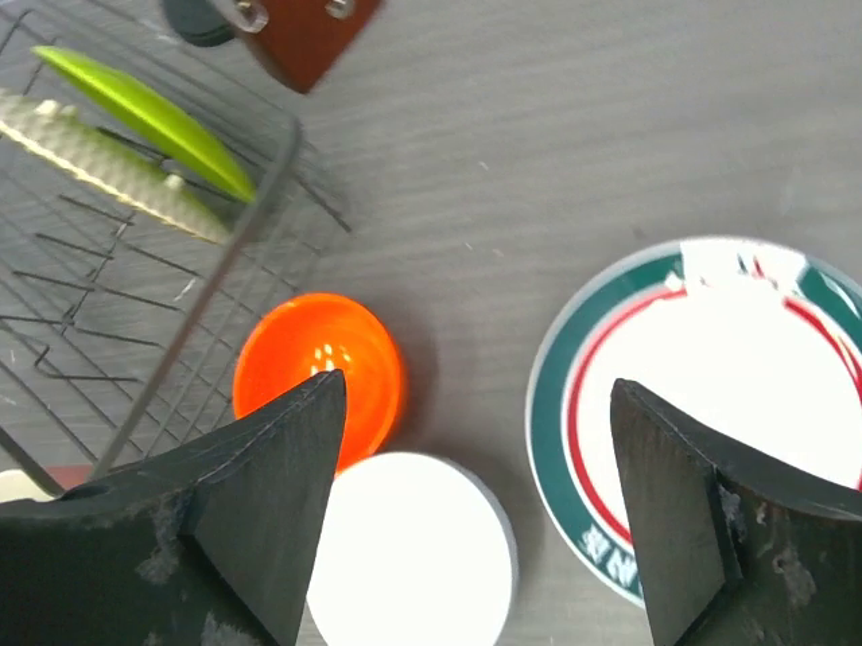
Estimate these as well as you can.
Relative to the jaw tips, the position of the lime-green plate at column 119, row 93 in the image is higher.
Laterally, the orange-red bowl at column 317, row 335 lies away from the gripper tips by 4.1 inches left.
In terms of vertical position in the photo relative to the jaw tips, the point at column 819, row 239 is further up.
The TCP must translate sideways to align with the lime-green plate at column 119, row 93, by 8.0 inches left.
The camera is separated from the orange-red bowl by 14.6 inches.
